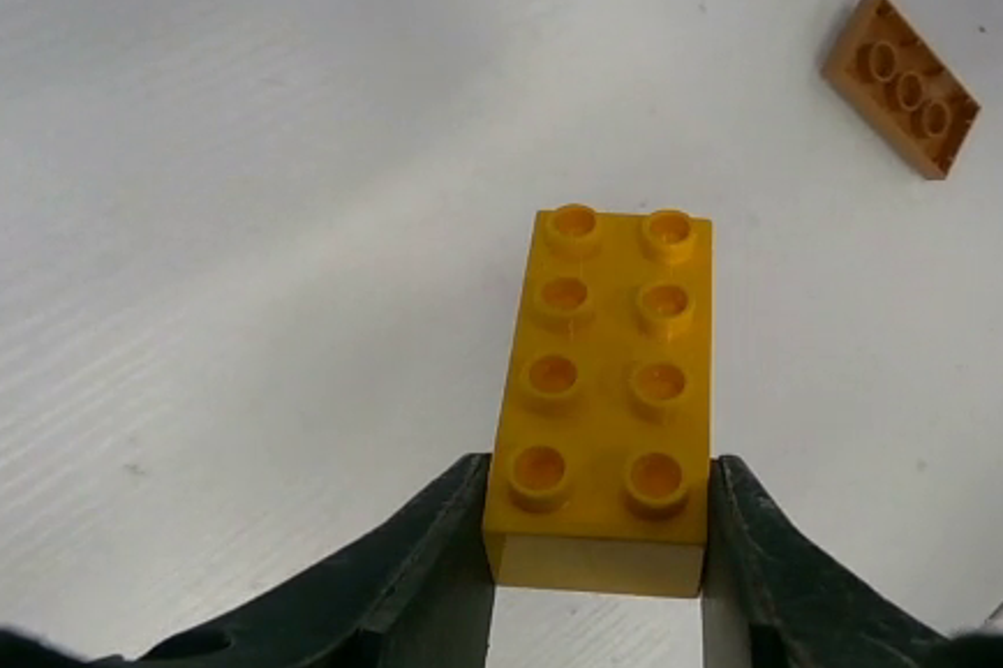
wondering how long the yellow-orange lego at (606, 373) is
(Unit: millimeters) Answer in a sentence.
That's around 64 mm.
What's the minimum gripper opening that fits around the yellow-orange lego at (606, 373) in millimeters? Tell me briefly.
Approximately 31 mm.
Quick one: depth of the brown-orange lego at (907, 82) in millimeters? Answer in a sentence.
The depth is 313 mm.
